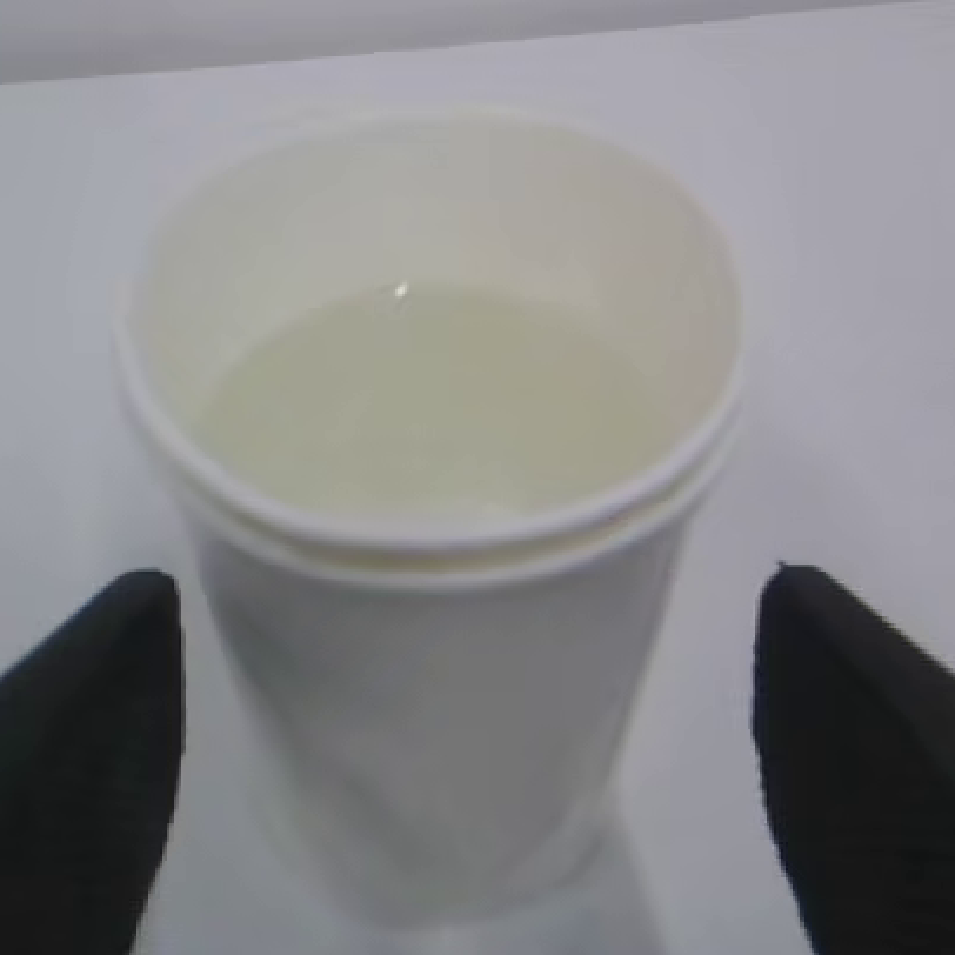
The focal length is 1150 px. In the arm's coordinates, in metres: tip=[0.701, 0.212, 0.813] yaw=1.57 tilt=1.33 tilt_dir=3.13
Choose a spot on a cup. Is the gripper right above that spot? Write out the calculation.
Cup: at (436, 746)
Going straight down, the gripper lands at: (452, 914)
Gap right in the picture ~ -0.003 m
Gap up in the picture ~ 0.024 m
Picture right, in the arm's axes = (cos(yaw), sin(yaw)) = (cos(1.57), sin(1.57)) = (0.001, 1.000)
Picture up, in the arm's axes = (-sin(yaw), cos(yaw)) = (-1.000, 0.001)
Move = gap right * picture right + gap up * picture up = -0.003 * (0.001, 1.000) + 0.024 * (-1.000, 0.001) = (-0.024, -0.003) m
Goal = tip + move = (0.701, 0.212) + (-0.024, -0.003) = (0.677, 0.209) m
Length of the move = sqrt((-0.024)**2 + (-0.003)**2) = 0.024 m
Lined up (within 0.02 m)? 0.024 >= 0.02, so no
